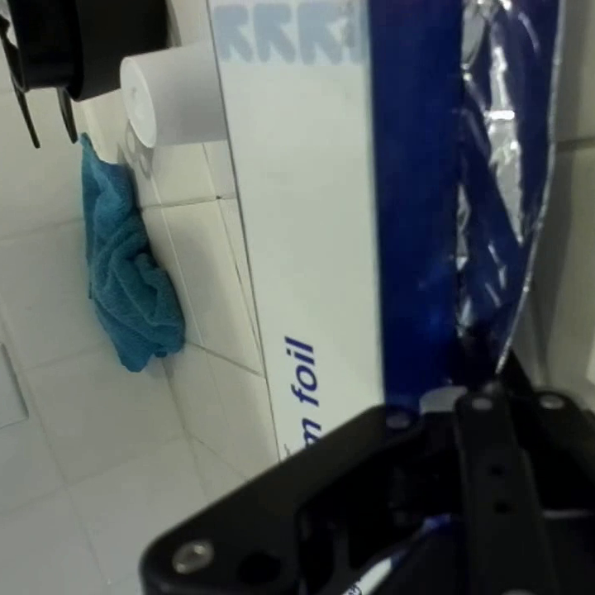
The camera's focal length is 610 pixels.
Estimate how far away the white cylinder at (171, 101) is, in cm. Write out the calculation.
Actual size ≈ 3.9 cm
Opposite edges: (162, 51), (180, 145)
Apparent size = √((180 − 162)² + (145 − 51)²) = 96 px
Depth = focal length × actual size / apparent size = 610 × 3.9 / 96 = 24.8 cm
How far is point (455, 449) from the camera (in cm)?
11.0
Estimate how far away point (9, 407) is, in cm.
52.6
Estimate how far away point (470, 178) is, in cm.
14.2
